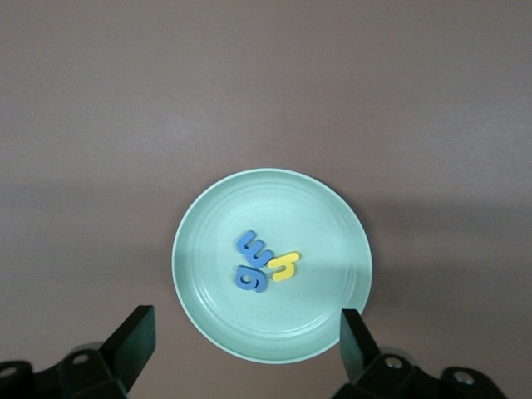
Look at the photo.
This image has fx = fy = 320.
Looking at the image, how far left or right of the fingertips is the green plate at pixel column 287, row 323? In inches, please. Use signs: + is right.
+1.2
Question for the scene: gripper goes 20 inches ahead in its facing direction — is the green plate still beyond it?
No.
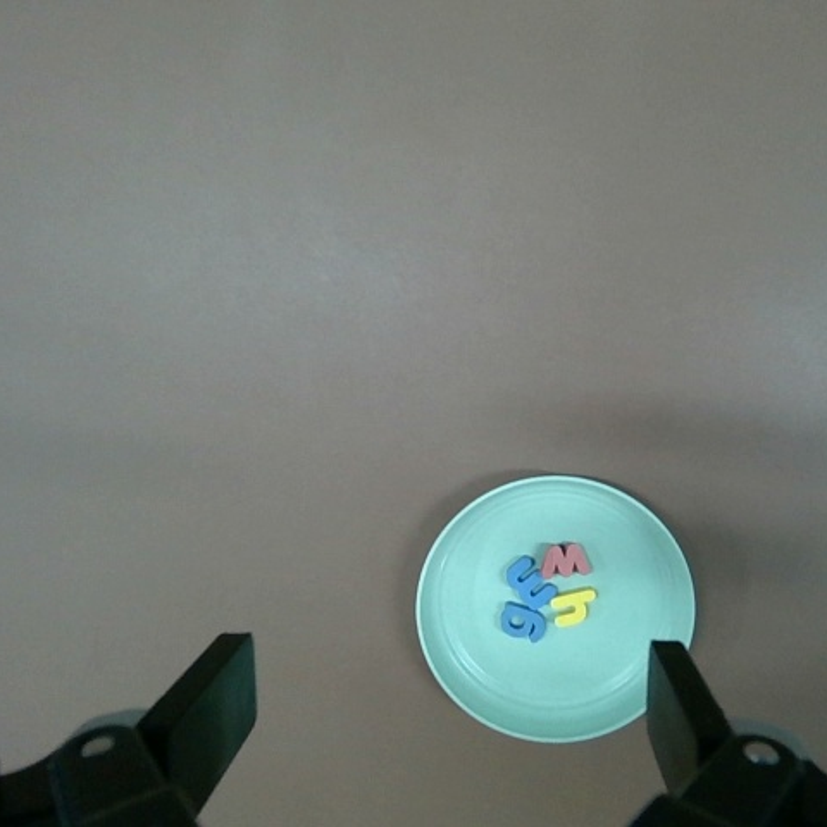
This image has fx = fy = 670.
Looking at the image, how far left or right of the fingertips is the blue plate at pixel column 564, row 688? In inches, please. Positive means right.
+2.4
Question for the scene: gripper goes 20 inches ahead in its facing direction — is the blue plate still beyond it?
No.
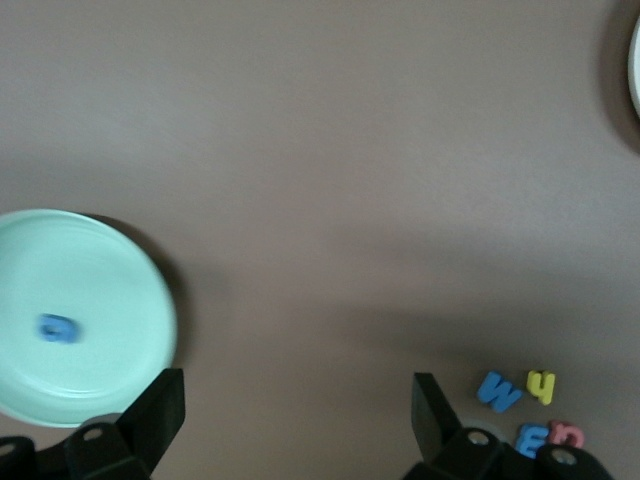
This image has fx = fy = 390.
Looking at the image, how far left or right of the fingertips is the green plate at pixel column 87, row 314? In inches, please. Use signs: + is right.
-8.2
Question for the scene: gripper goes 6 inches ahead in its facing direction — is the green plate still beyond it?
Yes.
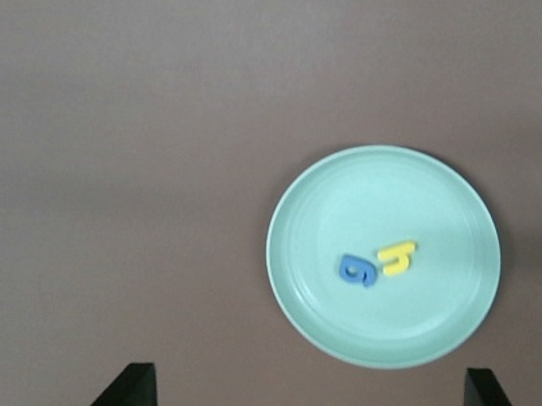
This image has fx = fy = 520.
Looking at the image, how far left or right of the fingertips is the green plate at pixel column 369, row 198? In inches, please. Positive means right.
+1.2
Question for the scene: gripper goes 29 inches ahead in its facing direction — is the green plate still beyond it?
No.
